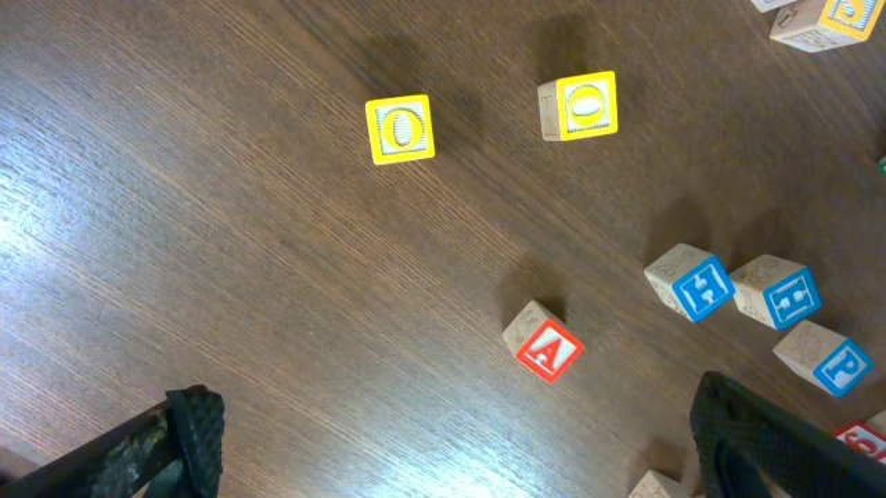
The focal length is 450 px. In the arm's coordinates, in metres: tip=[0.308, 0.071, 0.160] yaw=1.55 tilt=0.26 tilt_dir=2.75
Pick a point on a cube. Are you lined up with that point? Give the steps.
Cube: pixel (576, 98)
Spot straight below the gripper: (413, 245)
Error right in the picture: about 0.079 m
Error up in the picture: about 0.080 m
Picture right, in the arm's axes = (cos(yaw), sin(yaw)) = (cos(1.55), sin(1.55)) = (0.021, 1.000)
Picture up, in the arm's axes = (-sin(yaw), cos(yaw)) = (-1.000, 0.021)
Move = error right * picture right + error up * picture up = 0.079 * (0.021, 1.000) + 0.080 * (-1.000, 0.021) = (-0.078, 0.081) m
Goal = tip + move = (0.308, 0.071) + (-0.078, 0.081) = (0.230, 0.152) m
Length of the move = sqrt((-0.078)^2 + 0.081^2) = 0.112 m
Lined up (within 0.02 m)? 0.112 >= 0.02, so no
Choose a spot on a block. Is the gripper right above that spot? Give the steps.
Block: pixel (687, 277)
Spot straight below the gripper: (413, 245)
Error right in the picture: about 0.151 m
Error up in the picture: about -0.013 m
Picture right, in the arm's axes = (cos(yaw), sin(yaw)) = (cos(1.55), sin(1.55)) = (0.021, 1.000)
Picture up, in the arm's axes = (-sin(yaw), cos(yaw)) = (-1.000, 0.021)
Move = error right * picture right + error up * picture up = 0.151 * (0.021, 1.000) + (-0.013) * (-1.000, 0.021) = (0.016, 0.151) m
Goal = tip + move = (0.308, 0.071) + (0.016, 0.151) = (0.324, 0.222) m
Length of the move = sqrt(0.016^2 + 0.151^2) = 0.152 m
Lined up (within 0.02 m)? 0.152 >= 0.02, so no
